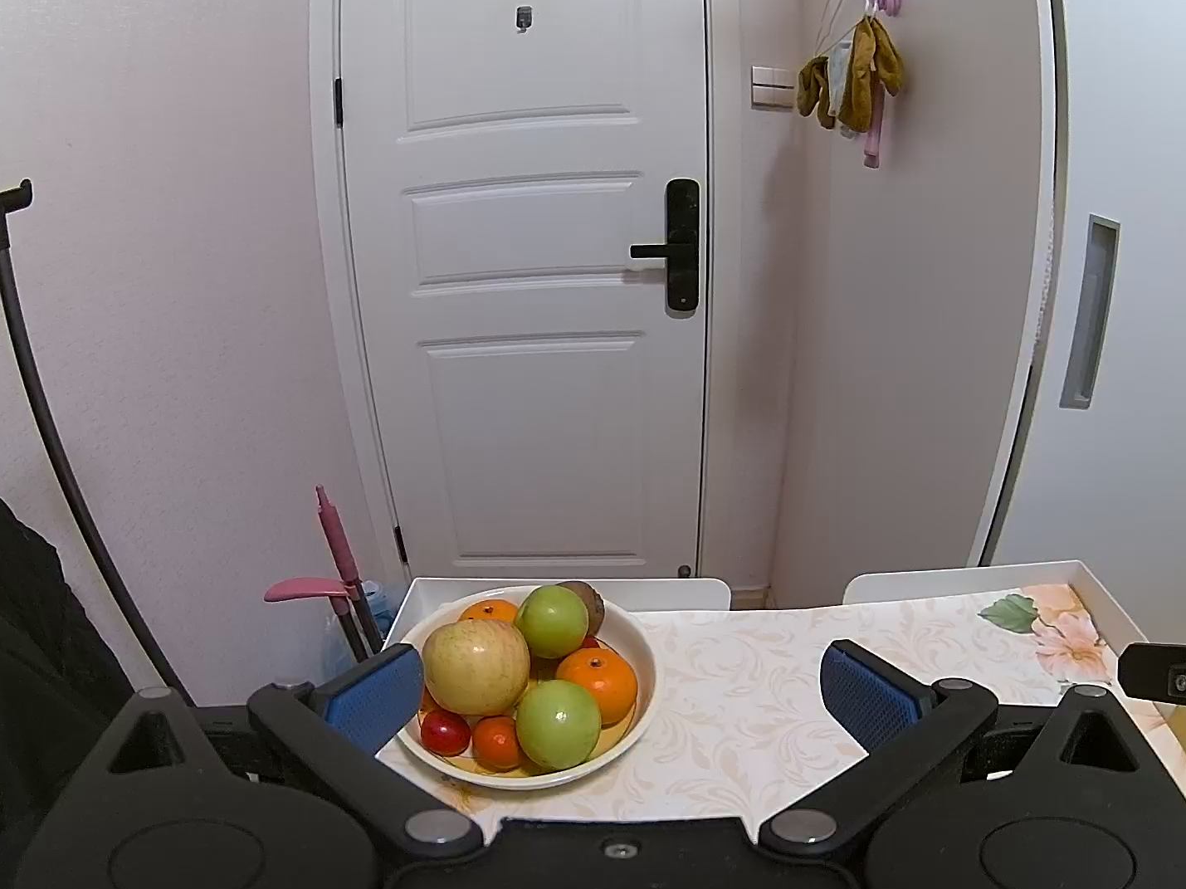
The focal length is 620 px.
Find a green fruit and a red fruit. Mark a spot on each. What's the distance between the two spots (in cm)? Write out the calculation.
Green fruit: at (558, 720), depth: about 34.2 cm
Red fruit: at (443, 728), depth: about 36.8 cm
Gap in the image plane: about 7.9 cm
Depth gap = 36.8 - 34.2 = 2.6 cm
Total distance = sqrt(gap in the image plane^2 + depth gap^2) = sqrt(7.9^2 + 2.6^2) = 8.3 cm
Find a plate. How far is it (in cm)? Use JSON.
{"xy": [622, 634], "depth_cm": 47.0}
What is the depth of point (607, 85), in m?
1.01
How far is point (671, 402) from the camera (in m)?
1.34
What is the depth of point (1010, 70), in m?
0.38
